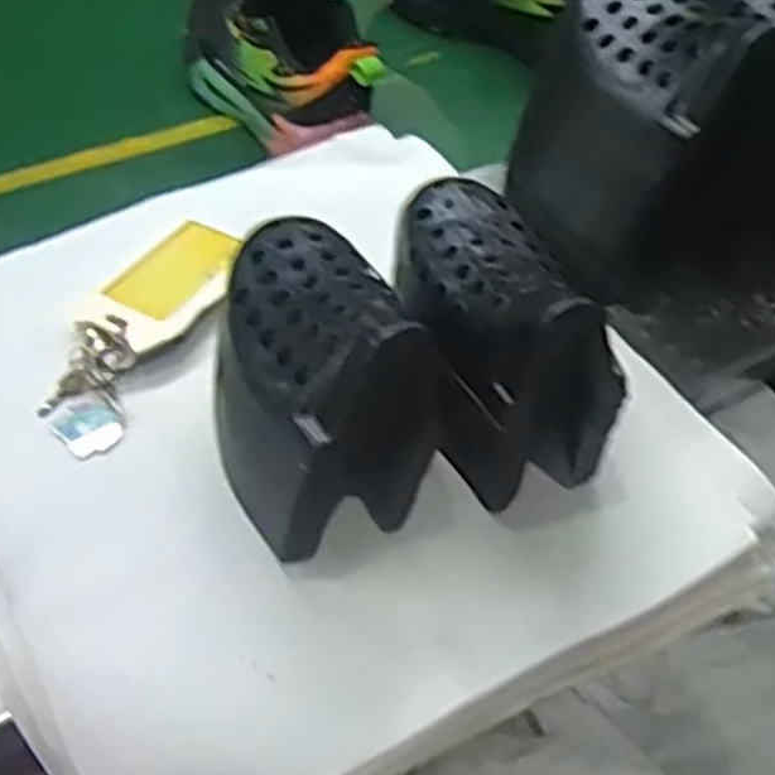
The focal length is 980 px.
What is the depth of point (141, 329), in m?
0.556
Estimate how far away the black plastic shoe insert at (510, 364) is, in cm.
50.7
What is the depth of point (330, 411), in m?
0.434
